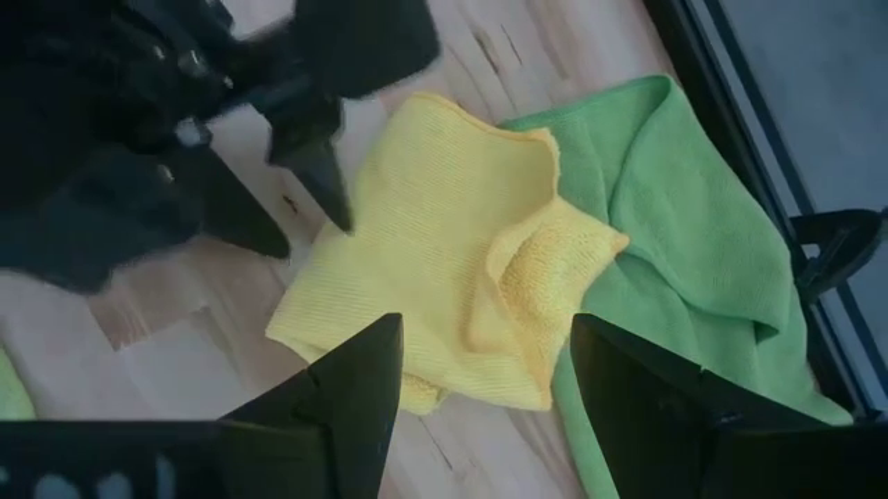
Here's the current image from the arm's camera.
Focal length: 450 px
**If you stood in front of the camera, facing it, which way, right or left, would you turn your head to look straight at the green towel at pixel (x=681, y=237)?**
left

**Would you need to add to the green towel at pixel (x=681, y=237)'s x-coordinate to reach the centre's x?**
no

